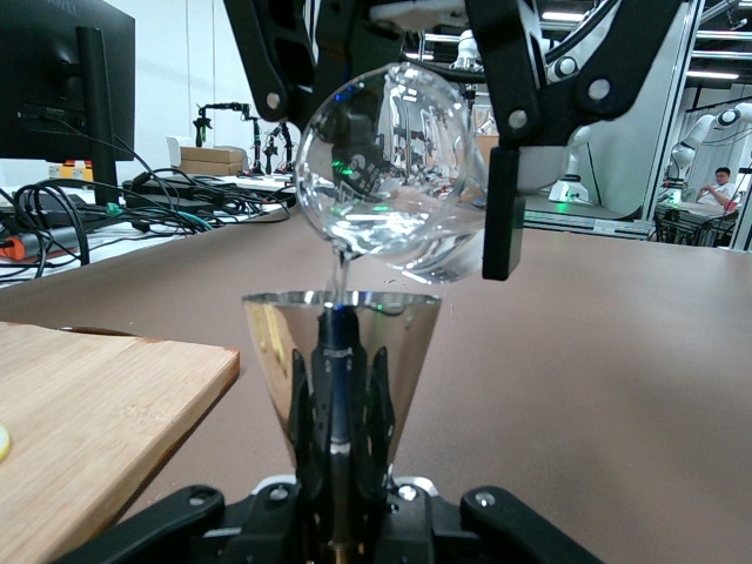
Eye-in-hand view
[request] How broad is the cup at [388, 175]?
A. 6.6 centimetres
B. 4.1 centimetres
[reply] A.
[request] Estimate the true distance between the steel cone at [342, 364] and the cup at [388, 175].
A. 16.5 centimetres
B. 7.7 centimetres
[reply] B.
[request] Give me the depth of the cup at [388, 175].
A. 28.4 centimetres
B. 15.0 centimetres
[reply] B.
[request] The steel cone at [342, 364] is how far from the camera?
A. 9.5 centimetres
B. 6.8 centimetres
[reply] A.
